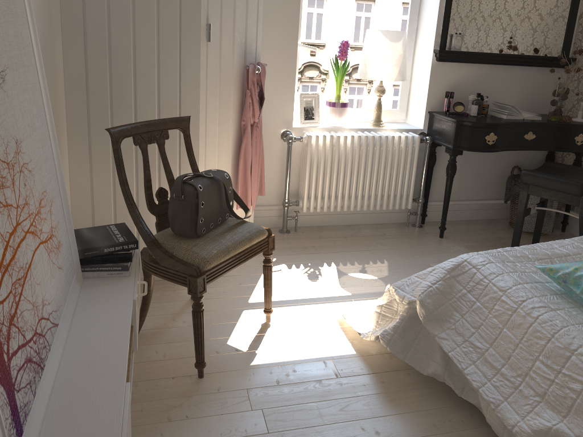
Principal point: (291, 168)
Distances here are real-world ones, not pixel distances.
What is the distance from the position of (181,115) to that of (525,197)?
206cm

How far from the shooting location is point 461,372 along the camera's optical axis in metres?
1.82

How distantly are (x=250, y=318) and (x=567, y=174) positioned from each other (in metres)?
2.09

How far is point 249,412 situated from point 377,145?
197 cm

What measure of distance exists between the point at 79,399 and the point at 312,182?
224 cm

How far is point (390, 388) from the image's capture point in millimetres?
1914

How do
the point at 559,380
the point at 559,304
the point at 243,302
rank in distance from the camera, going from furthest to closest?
the point at 243,302
the point at 559,304
the point at 559,380

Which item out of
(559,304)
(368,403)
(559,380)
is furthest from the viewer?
(368,403)

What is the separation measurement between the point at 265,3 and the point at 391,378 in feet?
7.15

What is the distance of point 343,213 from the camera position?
3537 mm

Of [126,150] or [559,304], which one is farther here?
[126,150]

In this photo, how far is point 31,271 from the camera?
3.80 feet

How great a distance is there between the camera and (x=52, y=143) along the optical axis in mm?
1510

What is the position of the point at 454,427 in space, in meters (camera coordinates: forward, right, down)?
(1.74, 0.56, 0.90)

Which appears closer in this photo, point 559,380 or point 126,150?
point 559,380

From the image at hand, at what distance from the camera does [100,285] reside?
165 cm

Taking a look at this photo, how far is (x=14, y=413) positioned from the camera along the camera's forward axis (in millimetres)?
949

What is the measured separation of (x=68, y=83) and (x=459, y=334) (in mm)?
1943

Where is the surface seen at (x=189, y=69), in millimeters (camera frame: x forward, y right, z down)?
(2398, -485, -472)

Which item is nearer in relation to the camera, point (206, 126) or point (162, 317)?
point (162, 317)

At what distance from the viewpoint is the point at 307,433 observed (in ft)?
5.49

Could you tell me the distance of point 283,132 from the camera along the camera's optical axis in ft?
10.7

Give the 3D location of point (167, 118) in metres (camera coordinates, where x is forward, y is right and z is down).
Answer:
(2.22, -0.55, -0.22)
